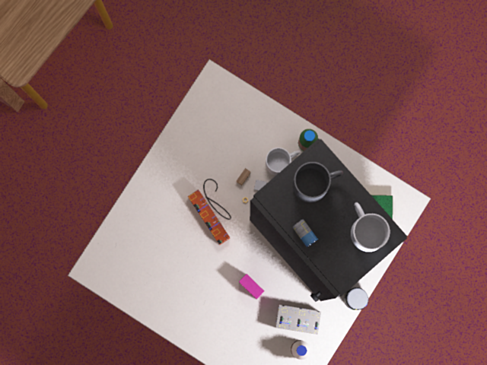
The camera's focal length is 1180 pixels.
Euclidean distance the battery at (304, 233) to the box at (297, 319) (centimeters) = 61
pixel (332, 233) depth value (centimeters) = 290
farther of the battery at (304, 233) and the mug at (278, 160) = mug
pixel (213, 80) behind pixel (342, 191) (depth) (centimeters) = 66
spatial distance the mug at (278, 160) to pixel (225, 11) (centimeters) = 101
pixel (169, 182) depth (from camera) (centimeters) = 354
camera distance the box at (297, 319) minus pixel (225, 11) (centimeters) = -94
